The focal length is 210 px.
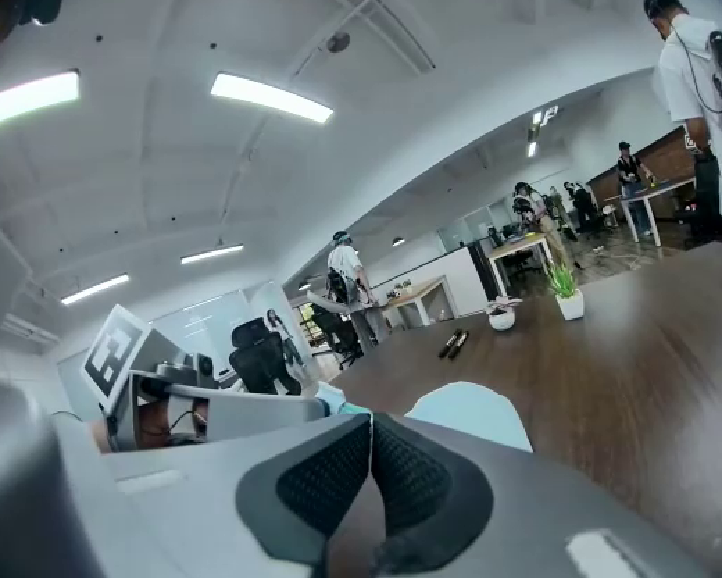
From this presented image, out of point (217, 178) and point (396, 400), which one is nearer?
point (396, 400)

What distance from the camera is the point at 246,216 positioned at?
12.975ft

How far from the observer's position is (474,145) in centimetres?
213.4

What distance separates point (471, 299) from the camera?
8.268 ft

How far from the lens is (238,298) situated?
4681 mm

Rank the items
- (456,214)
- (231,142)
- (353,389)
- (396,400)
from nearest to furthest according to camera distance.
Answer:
(396,400), (353,389), (231,142), (456,214)

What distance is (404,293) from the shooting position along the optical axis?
7.826 ft

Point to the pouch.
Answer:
[474,410]

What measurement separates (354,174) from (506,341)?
11.326 ft

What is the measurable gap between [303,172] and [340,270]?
2653mm

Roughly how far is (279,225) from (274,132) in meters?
2.469

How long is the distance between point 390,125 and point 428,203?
2.284 metres

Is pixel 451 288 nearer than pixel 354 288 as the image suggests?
No

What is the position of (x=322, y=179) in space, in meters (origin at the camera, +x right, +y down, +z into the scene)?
(-0.703, -1.989, 3.614)

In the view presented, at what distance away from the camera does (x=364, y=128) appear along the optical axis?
282.3 cm

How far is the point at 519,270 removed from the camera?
3278mm

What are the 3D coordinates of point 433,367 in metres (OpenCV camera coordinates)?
(0.166, 0.178, 0.438)

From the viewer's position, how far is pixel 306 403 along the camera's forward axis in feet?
0.388
